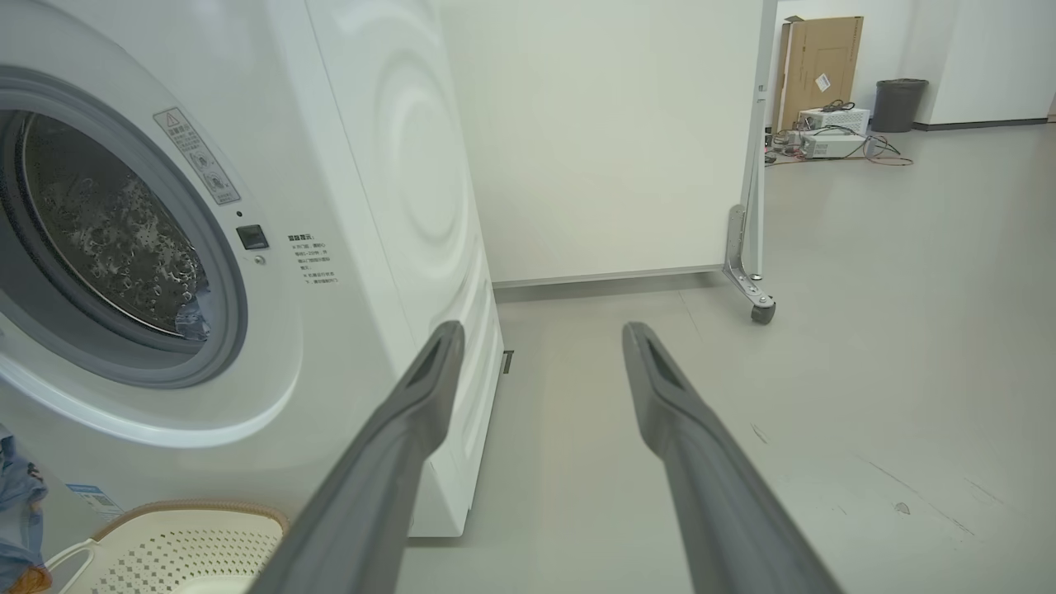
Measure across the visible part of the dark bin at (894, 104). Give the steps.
Physical span ≈ 31.4 cm
Edge pixels: (875, 102), (917, 108)
Span in pixels = sqrt((917 - 875)^2 + (108 - 102)^2) = 42 px
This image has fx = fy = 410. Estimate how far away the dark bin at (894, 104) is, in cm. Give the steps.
Distance = focal length * physical span / span in pixels = 410 * 31.4 / 42 = 306.5 cm
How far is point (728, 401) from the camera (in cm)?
77.3
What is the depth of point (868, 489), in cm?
57.4
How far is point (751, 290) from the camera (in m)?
1.004
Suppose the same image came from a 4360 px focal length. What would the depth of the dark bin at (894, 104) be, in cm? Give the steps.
Distance = focal length * physical span / span in pixels = 4360 * 31.4 / 42 = 3259.6 cm
